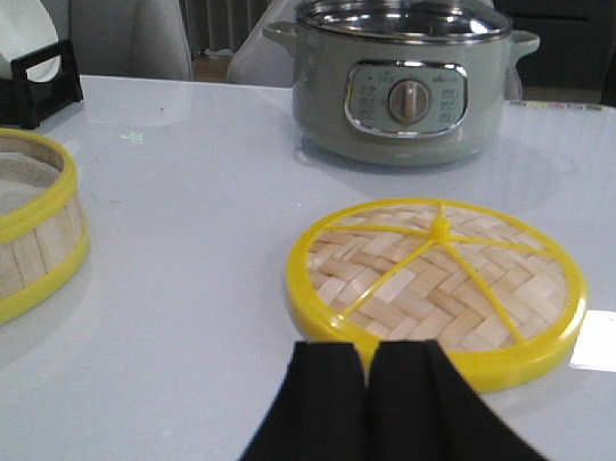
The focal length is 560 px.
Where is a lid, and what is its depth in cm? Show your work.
Pixel: (457, 273)
Opposite edges: (290, 255), (580, 322)
Size in pixels = √((580 − 290)² + (322 − 255)²) = 298 px
Real size ≈ 20.7 cm
Depth = focal length × real size / size in pixels = 560 × 20.7 / 298 = 38.9 cm
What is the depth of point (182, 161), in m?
0.61
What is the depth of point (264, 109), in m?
0.77
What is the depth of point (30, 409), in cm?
31.0
